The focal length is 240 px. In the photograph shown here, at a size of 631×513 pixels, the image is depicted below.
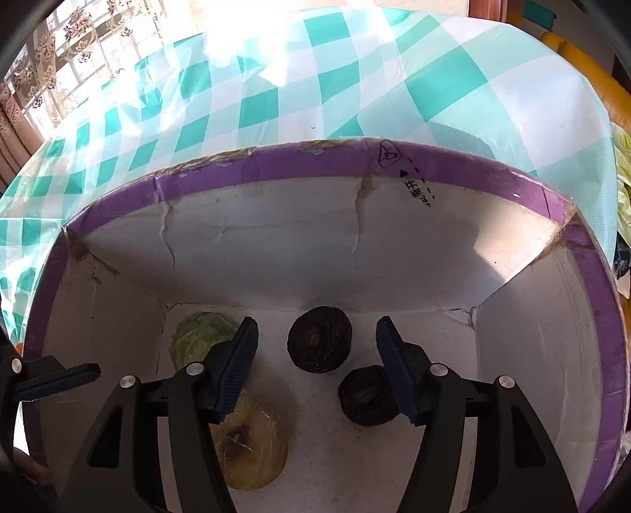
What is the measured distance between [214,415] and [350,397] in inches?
3.14

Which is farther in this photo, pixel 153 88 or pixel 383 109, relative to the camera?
pixel 153 88

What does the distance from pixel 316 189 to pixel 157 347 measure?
17.3cm

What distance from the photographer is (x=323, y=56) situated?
233mm

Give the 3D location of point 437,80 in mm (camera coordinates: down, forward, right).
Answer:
(-121, 114, 80)

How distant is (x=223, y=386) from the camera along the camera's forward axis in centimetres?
7.0

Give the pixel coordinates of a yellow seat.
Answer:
(592, 72)

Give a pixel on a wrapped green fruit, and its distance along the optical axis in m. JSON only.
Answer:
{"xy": [202, 336], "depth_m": 0.127}

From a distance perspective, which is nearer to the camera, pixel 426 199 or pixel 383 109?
pixel 426 199

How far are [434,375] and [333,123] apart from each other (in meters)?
0.235

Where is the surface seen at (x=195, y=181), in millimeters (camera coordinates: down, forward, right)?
(-30, 79, -45)

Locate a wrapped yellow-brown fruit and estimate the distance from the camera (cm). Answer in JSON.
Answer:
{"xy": [253, 454], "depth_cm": 9.7}

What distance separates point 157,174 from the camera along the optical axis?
2.92 inches

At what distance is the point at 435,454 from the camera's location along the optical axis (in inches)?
1.61

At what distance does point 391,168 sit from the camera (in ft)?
0.239

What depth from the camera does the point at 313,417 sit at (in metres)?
0.128

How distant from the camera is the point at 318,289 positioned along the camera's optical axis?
0.140 m

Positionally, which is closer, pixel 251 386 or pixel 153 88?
pixel 251 386

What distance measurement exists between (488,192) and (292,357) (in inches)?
4.95

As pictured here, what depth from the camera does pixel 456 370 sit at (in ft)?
0.422
